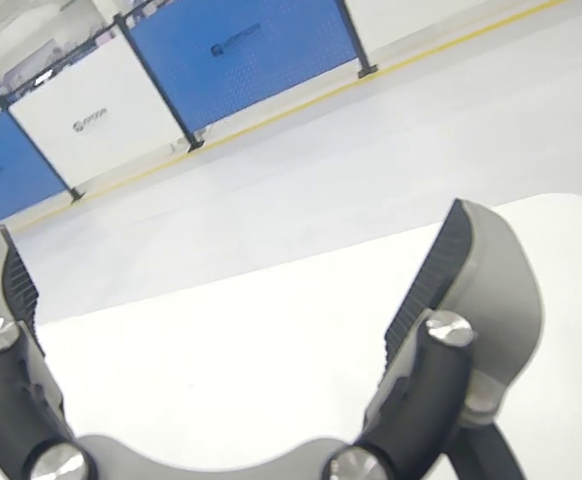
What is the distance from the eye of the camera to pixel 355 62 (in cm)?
309.2

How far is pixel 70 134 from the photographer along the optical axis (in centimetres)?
341.5

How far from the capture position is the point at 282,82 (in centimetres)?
311.4

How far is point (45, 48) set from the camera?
4.116 metres

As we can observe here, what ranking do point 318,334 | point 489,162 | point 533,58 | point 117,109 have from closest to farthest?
1. point 318,334
2. point 489,162
3. point 533,58
4. point 117,109

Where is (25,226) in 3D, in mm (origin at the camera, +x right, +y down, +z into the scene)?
(-2753, -124, 3871)

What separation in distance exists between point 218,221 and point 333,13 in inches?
67.00

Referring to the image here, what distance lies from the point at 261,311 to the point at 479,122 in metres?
1.778

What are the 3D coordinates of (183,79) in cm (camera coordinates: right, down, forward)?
(-81.1, -130.1, 308.8)

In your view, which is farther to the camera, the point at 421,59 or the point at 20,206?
the point at 20,206

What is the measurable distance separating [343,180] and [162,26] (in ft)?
6.333

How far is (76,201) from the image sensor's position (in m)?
3.802

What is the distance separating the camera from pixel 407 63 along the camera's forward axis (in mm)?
2917

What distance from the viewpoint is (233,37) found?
2.891m

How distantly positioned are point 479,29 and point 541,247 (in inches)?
114.49

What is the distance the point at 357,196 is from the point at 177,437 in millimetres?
1589

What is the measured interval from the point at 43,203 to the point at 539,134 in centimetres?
443.2

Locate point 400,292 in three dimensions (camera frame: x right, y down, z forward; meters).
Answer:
(0.125, 0.056, 0.509)

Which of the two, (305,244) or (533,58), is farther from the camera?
(533,58)

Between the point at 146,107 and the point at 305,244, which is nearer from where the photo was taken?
the point at 305,244

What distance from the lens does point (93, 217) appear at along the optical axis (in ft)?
10.550

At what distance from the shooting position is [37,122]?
131.08 inches

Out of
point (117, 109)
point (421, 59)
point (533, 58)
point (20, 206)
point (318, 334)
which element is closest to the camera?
point (318, 334)
